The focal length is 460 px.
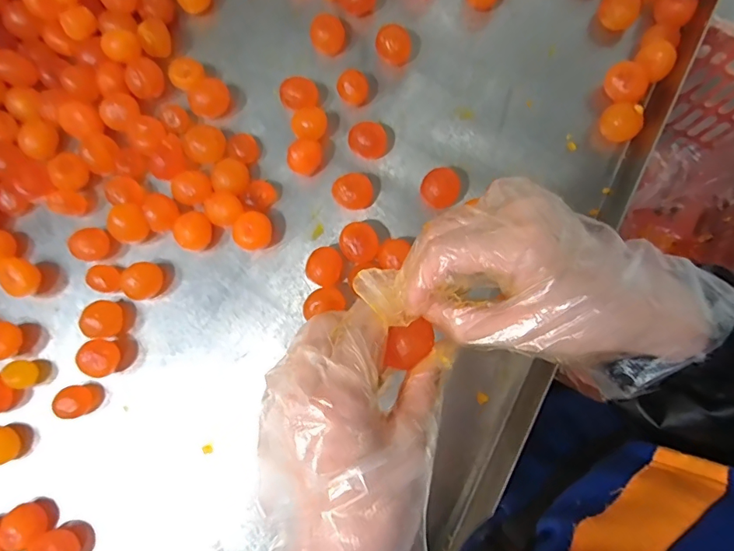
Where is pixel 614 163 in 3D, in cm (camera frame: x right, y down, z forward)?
(21.0, -9.4, 39.0)

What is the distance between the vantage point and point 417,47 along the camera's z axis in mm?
413

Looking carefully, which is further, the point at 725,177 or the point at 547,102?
the point at 725,177

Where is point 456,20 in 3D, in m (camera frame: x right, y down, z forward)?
(0.082, -0.233, 0.423)

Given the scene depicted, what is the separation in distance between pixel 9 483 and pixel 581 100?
1.867 ft

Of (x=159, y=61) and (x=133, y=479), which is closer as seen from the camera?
(x=133, y=479)

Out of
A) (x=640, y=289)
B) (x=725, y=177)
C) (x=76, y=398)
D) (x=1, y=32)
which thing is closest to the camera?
(x=640, y=289)

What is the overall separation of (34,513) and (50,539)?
2.8cm

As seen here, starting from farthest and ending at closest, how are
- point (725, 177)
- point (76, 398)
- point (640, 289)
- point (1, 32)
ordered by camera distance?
point (725, 177) > point (1, 32) > point (76, 398) > point (640, 289)

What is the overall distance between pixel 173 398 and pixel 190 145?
209 millimetres

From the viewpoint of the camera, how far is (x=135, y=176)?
1.295ft

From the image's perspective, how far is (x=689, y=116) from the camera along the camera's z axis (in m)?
0.67

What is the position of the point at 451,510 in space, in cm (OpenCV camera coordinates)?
(6.4, 17.9, 35.2)

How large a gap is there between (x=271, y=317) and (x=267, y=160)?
0.14m

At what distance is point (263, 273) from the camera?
38.5cm

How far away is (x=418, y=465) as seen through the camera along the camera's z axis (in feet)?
0.68

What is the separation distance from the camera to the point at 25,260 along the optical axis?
38.0cm

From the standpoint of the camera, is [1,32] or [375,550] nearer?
[375,550]

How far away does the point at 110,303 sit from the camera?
0.37m

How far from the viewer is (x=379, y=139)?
0.39 meters

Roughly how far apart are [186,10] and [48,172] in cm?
18.8

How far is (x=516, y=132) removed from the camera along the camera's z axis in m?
0.40

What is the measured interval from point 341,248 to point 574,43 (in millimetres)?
285
